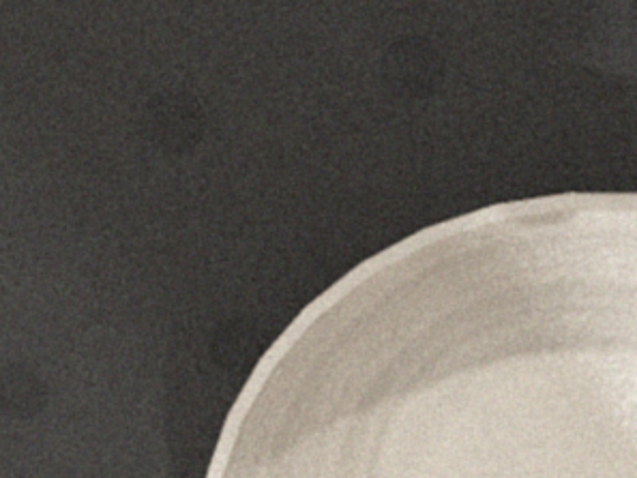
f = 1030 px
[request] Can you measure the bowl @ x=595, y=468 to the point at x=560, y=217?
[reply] 74 millimetres
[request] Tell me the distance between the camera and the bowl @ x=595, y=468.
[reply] 244 millimetres
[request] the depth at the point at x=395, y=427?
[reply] 247 millimetres
